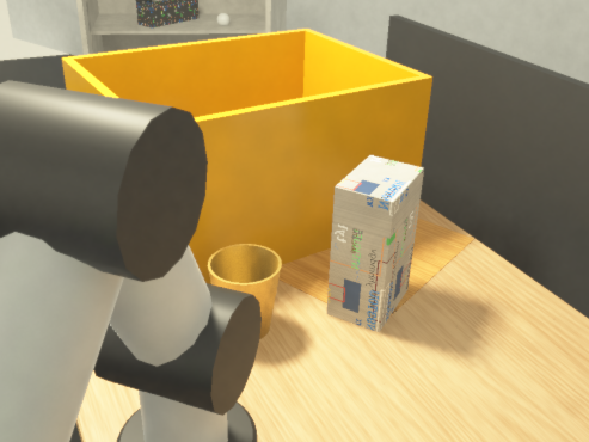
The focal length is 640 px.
Input: How much distance separates the camera from the box at pixel x=373, y=240? Reply in plain English.
Output: The box at pixel x=373, y=240 has a depth from the camera of 68.0 cm.
Input: Tell me how far into the scene point x=170, y=256 sits, measured from the camera. Reply in plain English.
Output: The distance between the lens and point x=170, y=256 is 35.0 cm.
Input: Depth estimate for point x=159, y=28, please. Reply in plain English.
Output: Point x=159, y=28 sits 212.1 cm from the camera.
Input: What's the as-the-crow-flies distance from the box at pixel x=373, y=240 to point x=116, y=413? Reply in plain English.
Output: Going straight from the box at pixel x=373, y=240 to point x=116, y=413 covers 30.7 cm.
Input: How far away does point x=117, y=160 sit from the point where this was shot? Reply in plain English.
Output: Measured from the camera, point x=117, y=160 is 29.3 cm away.
Input: how far between point x=159, y=28 and point x=392, y=136
Reply in plain English.
Output: Straight-line distance, point x=159, y=28 to point x=392, y=136: 148.5 cm.
Input: I'd like the distance from the camera to point x=62, y=257. Reply in plain English.
Output: From the lens, point x=62, y=257 is about 32.1 cm away.
Input: in the picture how much farther away point x=521, y=190 is than point x=116, y=413
Reply in plain English.
Output: Taking point x=116, y=413 as the reference, point x=521, y=190 is farther away by 40.3 cm.
